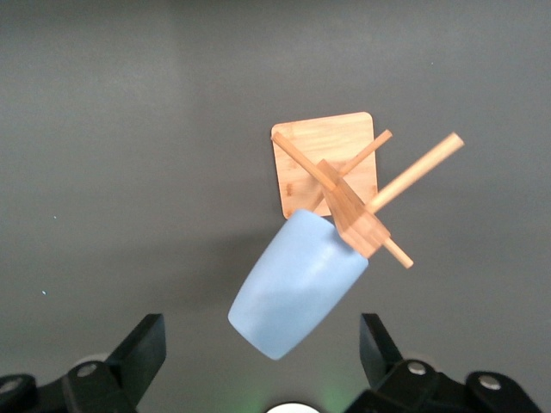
**Give me the range from the camera to the surface at (158,239).
Options: 22.6 centimetres | 36.7 centimetres | 59.7 centimetres | 97.1 centimetres**
59.7 centimetres

**Compute the depth of the surface at (368,153) in camera coordinates.
Options: 39.4 centimetres | 13.8 centimetres | 23.3 centimetres**
39.4 centimetres

**What distance separates the surface at (407,244) from the camera?
Options: 58.8 centimetres | 87.5 centimetres | 130.4 centimetres**
58.8 centimetres

**Say the depth of the surface at (410,45).
Options: 51.1 centimetres | 29.8 centimetres**
51.1 centimetres

**What distance is there between the surface at (368,153) and the surface at (187,106)?
Options: 20.2 centimetres | 31.2 centimetres**
31.2 centimetres

**Along the viewing direction, how far away is the surface at (504,31)?
Options: 79.0 centimetres | 50.2 centimetres**
50.2 centimetres

**how far is the surface at (407,244) from the surface at (158,239) in real life
Options: 153.7 centimetres | 82.6 centimetres | 44.3 centimetres**
44.3 centimetres

**please estimate depth for the surface at (483,50)
Options: 50.9 centimetres | 25.1 centimetres | 103.5 centimetres**
50.9 centimetres

